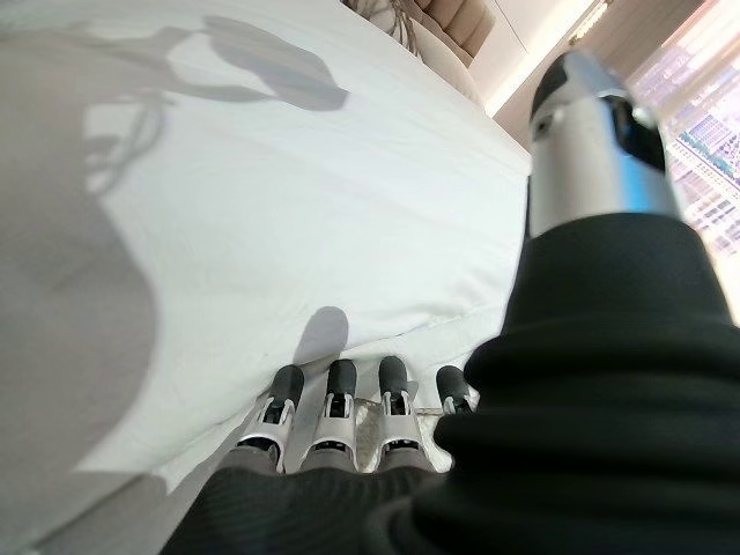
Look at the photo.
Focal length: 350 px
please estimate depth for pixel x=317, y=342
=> 6 inches
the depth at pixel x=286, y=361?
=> 6 inches
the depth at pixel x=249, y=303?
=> 6 inches
